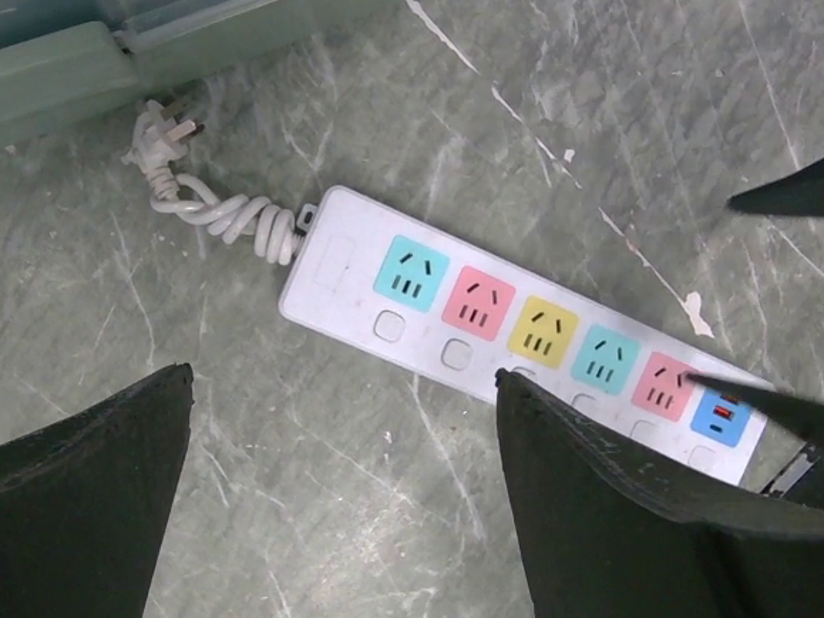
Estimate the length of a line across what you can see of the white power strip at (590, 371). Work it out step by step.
Physical span ≈ 29.7 cm
Edge pixels: (304, 248), (756, 442)
Span in pixels = √((756 - 304)² + (442 - 248)²) = 492 px
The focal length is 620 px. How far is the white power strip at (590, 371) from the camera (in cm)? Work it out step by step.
Distance from the camera = focal length · physical span / span in pixels = 620 · 29.7 / 492 = 37.4 cm
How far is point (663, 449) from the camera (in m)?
0.367
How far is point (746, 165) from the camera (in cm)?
39.1
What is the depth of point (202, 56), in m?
0.298
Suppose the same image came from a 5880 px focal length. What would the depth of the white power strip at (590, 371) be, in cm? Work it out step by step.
Distance from the camera = focal length · physical span / span in pixels = 5880 · 29.7 / 492 = 355.0 cm
